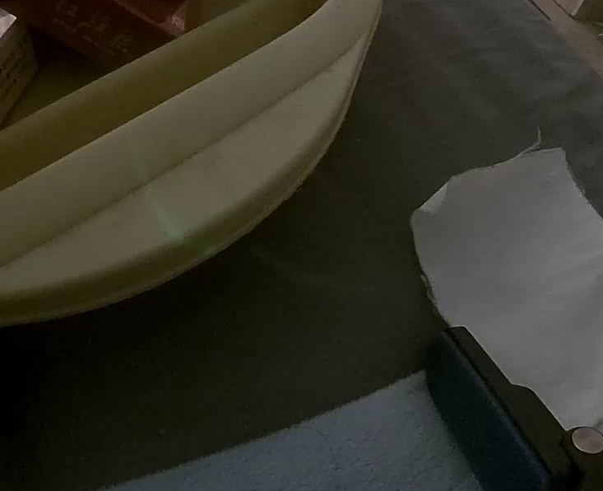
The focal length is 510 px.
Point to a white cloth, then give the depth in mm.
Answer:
(540, 285), 135 mm

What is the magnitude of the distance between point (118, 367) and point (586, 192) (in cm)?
15.3

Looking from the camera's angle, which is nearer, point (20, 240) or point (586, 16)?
point (20, 240)

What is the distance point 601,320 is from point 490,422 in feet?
0.216

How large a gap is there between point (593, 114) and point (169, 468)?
0.196 metres

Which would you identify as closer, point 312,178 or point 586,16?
point 312,178

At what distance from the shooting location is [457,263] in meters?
0.135

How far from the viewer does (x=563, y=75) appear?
0.638 ft

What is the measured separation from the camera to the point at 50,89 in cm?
11.7

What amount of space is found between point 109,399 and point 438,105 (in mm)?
134

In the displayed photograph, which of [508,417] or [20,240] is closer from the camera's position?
[20,240]

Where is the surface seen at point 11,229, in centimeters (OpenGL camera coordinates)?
(-4.0, 0.2, -6.4)

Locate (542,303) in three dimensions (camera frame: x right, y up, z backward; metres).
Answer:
(0.067, -0.017, -0.132)

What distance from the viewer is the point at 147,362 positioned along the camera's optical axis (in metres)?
0.107

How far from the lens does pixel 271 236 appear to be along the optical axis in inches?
5.07

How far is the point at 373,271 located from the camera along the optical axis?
0.424ft

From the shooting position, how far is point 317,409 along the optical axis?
10.9 cm

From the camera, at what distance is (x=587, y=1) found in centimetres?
136.6

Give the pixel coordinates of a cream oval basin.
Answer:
[129, 219]
